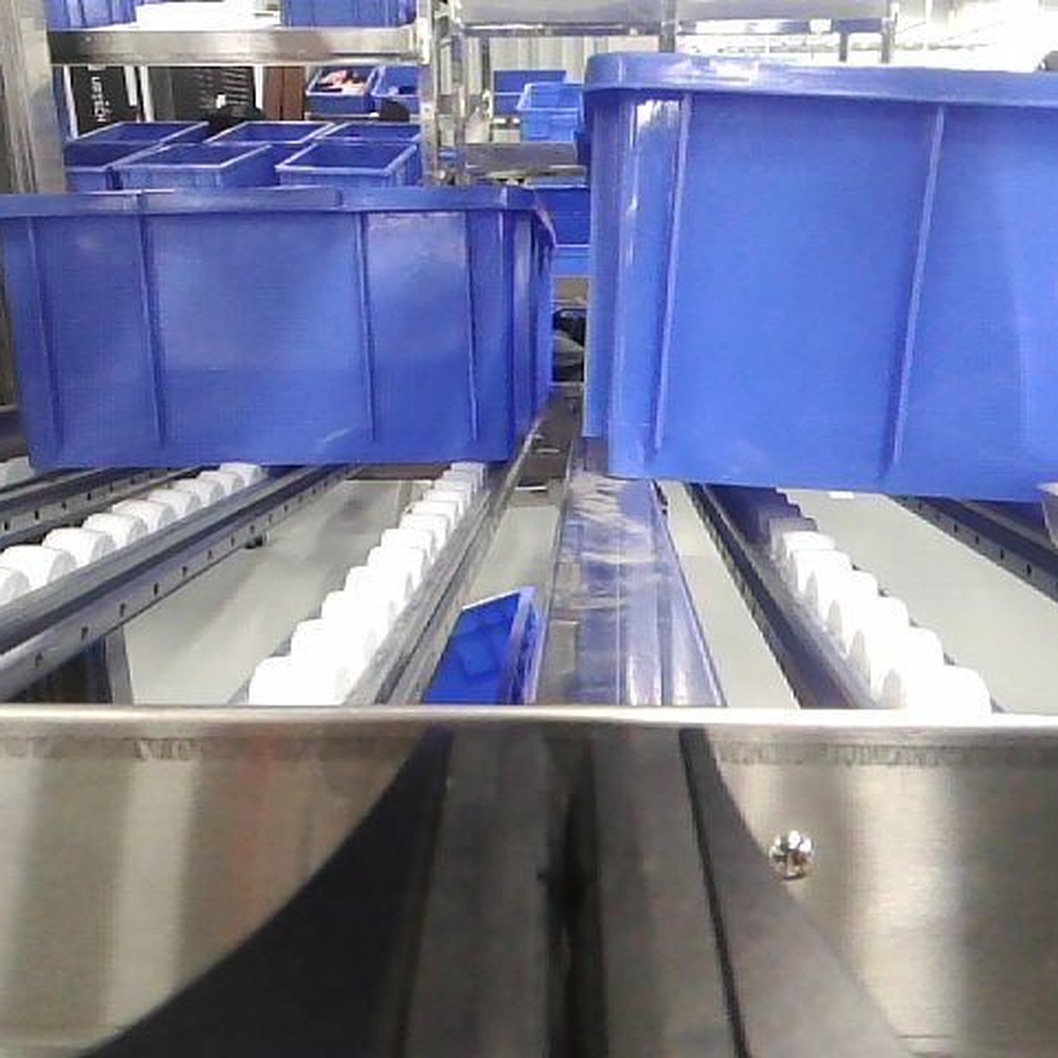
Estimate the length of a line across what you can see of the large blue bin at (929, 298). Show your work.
Actual size ≈ 17.3 cm
Edge pixels: (919, 494), (941, 69)
Apparent size = √((941 - 919)² + (494 - 69)²) = 426 px
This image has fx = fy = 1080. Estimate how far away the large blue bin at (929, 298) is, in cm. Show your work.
Depth = focal length · actual size / apparent size = 1080 · 17.3 / 426 = 43.9 cm
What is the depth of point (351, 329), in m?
0.678
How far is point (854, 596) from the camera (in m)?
0.373
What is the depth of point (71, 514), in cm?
71.2
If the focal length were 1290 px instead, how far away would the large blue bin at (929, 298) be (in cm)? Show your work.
Depth = focal length · actual size / apparent size = 1290 · 17.3 / 426 = 52.4 cm
